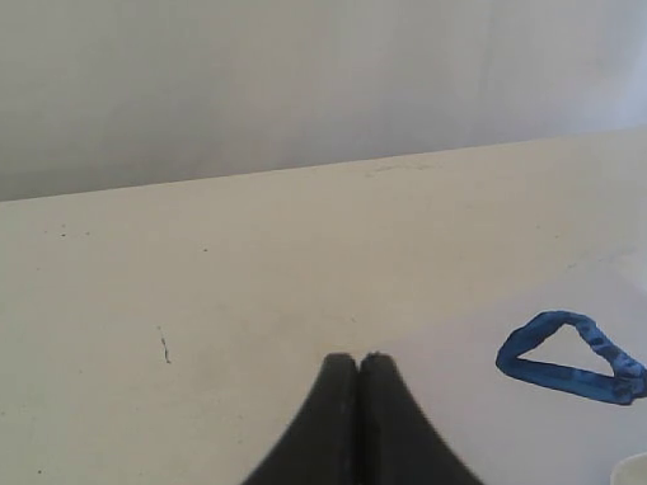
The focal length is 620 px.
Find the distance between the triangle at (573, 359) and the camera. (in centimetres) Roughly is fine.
Around 48 centimetres.
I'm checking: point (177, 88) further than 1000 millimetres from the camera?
no
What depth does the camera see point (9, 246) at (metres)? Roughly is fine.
0.55 metres from the camera.
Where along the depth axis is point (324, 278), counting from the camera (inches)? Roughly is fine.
I'd say 22 inches.
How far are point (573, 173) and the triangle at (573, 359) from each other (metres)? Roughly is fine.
Around 0.37 metres, point to point.
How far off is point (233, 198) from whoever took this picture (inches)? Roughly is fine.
26 inches or so.
